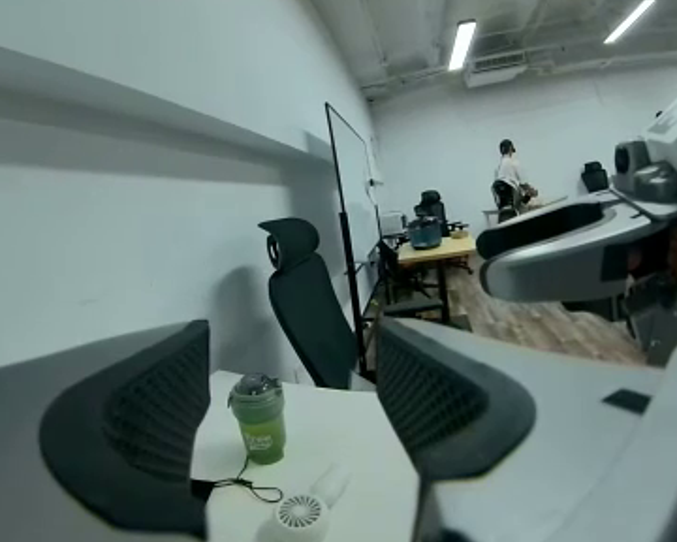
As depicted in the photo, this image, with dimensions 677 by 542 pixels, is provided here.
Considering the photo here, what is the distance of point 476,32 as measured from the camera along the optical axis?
3002mm

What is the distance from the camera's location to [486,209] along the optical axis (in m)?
4.254

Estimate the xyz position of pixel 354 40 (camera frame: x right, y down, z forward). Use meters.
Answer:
(0.288, -2.666, 2.637)

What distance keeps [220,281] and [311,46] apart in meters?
1.825

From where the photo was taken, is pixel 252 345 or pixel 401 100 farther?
pixel 401 100

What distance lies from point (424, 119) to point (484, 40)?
1597 mm

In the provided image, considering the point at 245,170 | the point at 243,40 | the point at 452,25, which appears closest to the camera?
the point at 243,40

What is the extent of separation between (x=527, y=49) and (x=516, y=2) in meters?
0.976

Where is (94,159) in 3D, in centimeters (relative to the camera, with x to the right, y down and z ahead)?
(-54.4, -21.8, 45.9)

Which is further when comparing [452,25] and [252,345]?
[452,25]

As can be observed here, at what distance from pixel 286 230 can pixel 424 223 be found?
1589 millimetres

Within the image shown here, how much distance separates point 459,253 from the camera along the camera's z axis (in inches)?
80.31

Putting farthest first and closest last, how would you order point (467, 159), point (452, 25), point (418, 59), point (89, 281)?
point (467, 159) → point (418, 59) → point (452, 25) → point (89, 281)

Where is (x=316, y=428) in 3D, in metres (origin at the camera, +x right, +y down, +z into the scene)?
(-0.035, 0.313, 0.563)

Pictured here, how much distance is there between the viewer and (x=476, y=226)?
437.4cm

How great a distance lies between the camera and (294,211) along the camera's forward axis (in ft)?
5.019

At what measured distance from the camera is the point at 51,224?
389 mm

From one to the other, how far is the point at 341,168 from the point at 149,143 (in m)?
0.948

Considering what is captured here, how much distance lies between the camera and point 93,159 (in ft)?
1.494

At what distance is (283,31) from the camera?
114.3 centimetres

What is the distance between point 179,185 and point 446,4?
3.678 m

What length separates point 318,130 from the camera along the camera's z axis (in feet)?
5.127

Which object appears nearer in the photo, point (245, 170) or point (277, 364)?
point (245, 170)
